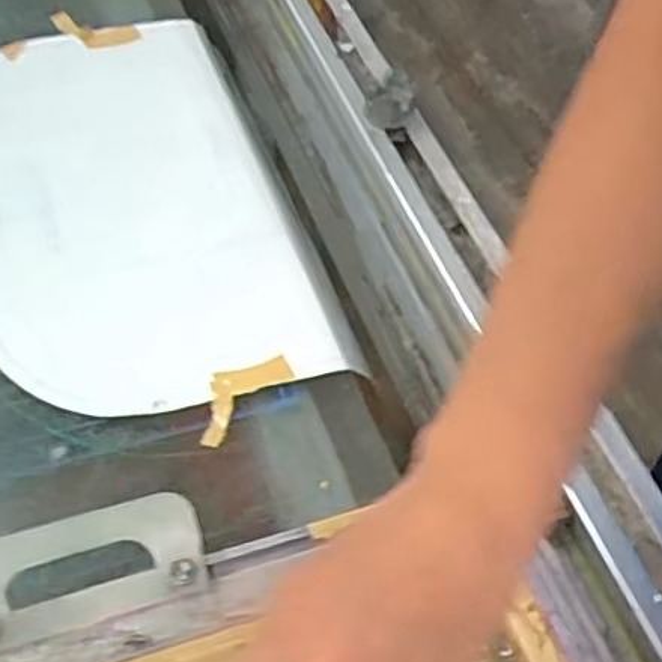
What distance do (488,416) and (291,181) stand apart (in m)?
0.379

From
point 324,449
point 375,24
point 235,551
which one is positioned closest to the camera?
point 235,551

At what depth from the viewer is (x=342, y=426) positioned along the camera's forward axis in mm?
538

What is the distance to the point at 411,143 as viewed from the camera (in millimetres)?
660

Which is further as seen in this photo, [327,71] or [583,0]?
[583,0]

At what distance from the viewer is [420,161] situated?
2.173 feet

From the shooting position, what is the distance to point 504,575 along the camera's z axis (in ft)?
1.042

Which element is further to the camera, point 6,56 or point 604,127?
point 6,56

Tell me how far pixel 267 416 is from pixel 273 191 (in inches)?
7.77

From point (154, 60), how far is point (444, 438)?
1.624 feet

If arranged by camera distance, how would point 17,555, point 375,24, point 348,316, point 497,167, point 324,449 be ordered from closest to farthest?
point 17,555 → point 324,449 → point 348,316 → point 497,167 → point 375,24

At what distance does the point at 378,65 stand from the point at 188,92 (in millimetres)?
152

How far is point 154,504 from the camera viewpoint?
432 mm

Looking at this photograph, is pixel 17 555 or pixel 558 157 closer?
pixel 558 157

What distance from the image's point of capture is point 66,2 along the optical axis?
759 mm

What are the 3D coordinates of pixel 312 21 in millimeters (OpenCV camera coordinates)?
(-16, -254, 728)

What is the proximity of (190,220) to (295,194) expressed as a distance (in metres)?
0.087

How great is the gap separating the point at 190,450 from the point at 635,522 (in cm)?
26.0

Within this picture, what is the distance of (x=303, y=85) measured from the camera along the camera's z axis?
71.4cm

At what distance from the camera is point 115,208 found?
2.059 feet

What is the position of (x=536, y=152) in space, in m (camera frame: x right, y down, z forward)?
(0.399, -0.346, 1.730)

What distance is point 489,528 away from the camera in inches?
12.60

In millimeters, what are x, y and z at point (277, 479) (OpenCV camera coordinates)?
(-31, 87, 516)
